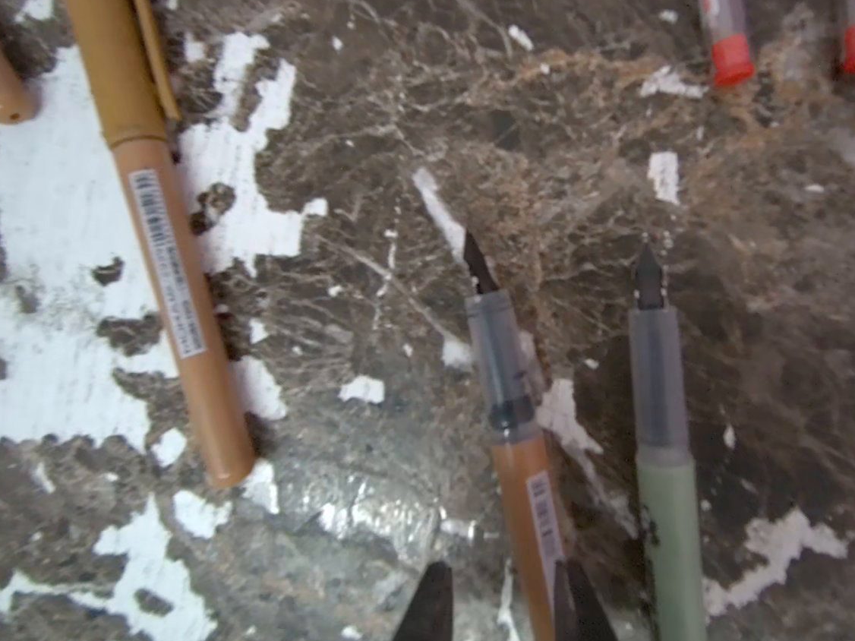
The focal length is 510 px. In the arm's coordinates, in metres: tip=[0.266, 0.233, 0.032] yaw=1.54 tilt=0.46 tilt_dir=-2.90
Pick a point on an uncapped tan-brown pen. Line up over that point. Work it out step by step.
Uncapped tan-brown pen: pixel (525, 497)
Going straight down, the gripper lands at: (510, 507)
Offset right in the picture ≈ 0.003 m
Offset up in the picture ≈ 0.002 m
Picture right, in the arm's axes = (cos(yaw), sin(yaw)) = (cos(1.54), sin(1.54)) = (0.031, 1.000)
Picture up, in the arm's axes = (-sin(yaw), cos(yaw)) = (-1.000, 0.031)
Move = offset right * picture right + offset up * picture up = 0.003 * (0.031, 1.000) + 0.002 * (-1.000, 0.031) = (-0.002, 0.003) m
Target = tip + move = (0.266, 0.233) + (-0.002, 0.003) = (0.264, 0.236) m
Distance to move = sqrt((-0.002)^2 + 0.003^2) = 0.004 m
Already lined up (within 0.02 m)? 0.004 < 0.02, so yes
